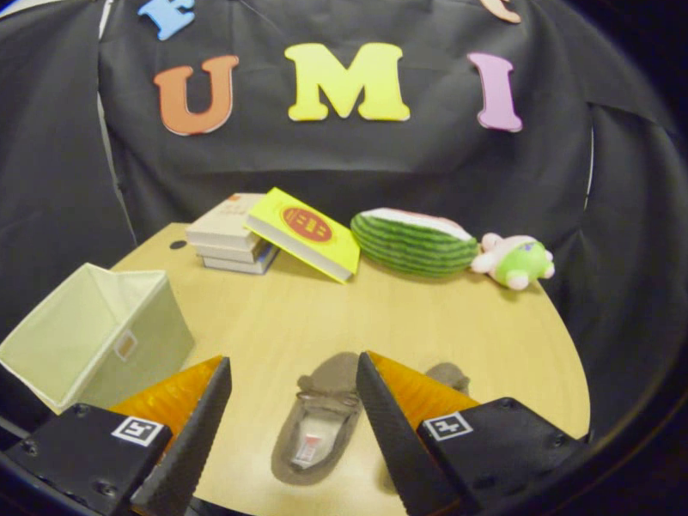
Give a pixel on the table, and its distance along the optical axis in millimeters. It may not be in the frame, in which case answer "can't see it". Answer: (281, 318), 510 mm
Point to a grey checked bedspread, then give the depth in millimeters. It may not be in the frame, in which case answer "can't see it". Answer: can't see it
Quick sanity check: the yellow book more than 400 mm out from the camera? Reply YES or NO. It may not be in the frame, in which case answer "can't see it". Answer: YES
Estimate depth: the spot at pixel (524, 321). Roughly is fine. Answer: 497 mm
